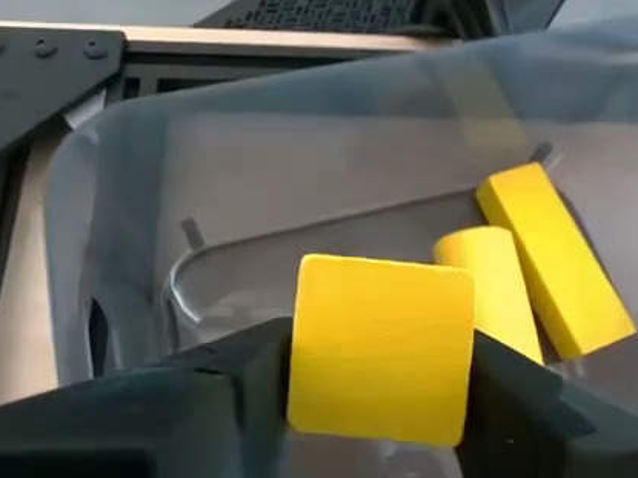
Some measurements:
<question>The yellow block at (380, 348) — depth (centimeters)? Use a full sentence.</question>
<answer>Seen from the camera, the yellow block at (380, 348) lies at a depth of 8.4 centimetres.</answer>
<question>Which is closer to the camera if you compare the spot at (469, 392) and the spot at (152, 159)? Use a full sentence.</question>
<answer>Between the spot at (469, 392) and the spot at (152, 159), the lens is nearest to the spot at (469, 392).</answer>
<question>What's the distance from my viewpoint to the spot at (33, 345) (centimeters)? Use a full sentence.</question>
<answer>The range from the camera to the spot at (33, 345) is 17.8 centimetres.</answer>
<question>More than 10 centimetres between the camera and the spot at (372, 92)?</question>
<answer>yes</answer>
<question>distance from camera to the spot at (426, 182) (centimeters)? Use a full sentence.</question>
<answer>The estimated depth of the spot at (426, 182) from the camera is 21.8 centimetres.</answer>
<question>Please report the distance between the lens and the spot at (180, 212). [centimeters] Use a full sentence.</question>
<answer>The spot at (180, 212) lies at roughly 20.4 centimetres from the camera.</answer>
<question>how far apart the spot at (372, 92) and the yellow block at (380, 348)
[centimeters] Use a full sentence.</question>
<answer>Measured point to point, the spot at (372, 92) and the yellow block at (380, 348) are 16.2 centimetres apart.</answer>
